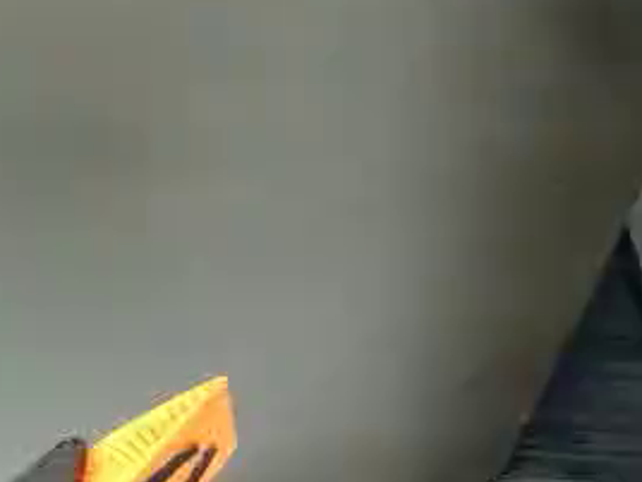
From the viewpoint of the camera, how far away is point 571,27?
376 mm

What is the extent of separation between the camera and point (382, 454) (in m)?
0.779

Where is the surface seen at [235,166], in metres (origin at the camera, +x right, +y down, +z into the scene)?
(-0.055, -0.050, 0.414)

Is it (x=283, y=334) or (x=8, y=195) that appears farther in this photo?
(x=283, y=334)

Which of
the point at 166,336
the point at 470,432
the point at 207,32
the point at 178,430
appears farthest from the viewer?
the point at 470,432

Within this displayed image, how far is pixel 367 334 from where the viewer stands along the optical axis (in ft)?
1.906

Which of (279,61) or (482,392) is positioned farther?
(482,392)

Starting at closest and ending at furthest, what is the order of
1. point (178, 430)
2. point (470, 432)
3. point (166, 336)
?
point (178, 430), point (166, 336), point (470, 432)

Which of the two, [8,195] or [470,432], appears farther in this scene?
[470,432]

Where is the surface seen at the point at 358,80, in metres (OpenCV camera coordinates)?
(0.026, -0.105, 0.382)

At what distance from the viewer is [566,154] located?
457 millimetres

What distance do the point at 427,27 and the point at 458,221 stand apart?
18.3 centimetres

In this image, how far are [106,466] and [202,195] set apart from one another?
0.974 feet

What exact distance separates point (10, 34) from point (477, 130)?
29.0 cm

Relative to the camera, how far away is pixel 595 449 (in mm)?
1024

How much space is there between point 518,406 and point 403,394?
0.209 m

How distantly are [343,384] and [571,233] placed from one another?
0.297 metres

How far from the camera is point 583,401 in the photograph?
1.089m

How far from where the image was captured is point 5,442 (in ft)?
1.934

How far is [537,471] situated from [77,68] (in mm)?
993

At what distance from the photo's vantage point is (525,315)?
615mm

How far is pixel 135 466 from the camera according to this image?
14.4 cm

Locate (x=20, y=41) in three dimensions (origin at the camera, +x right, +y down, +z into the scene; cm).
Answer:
(-15.3, -10.4, 34.1)
